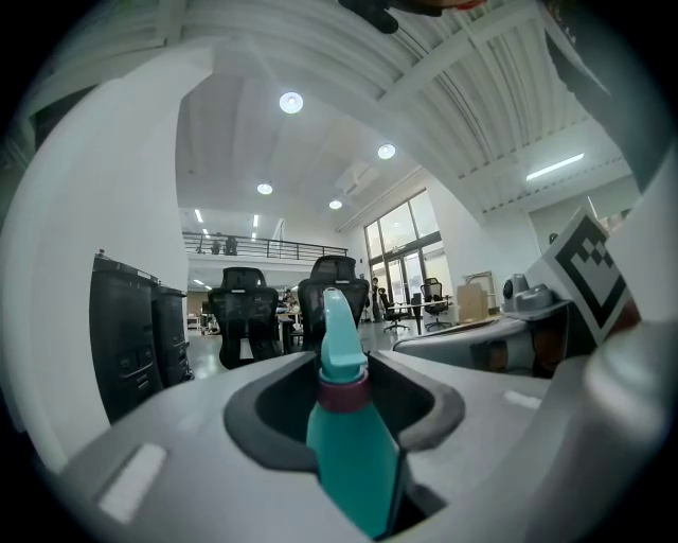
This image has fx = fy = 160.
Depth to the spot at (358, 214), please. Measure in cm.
about 643.9 centimetres

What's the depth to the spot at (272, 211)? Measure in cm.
about 595.6 centimetres

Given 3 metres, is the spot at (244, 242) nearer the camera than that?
no

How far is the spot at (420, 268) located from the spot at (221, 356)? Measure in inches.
about 221.6 inches

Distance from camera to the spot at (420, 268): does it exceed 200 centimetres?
yes

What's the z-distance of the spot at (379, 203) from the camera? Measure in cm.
about 570.8 centimetres

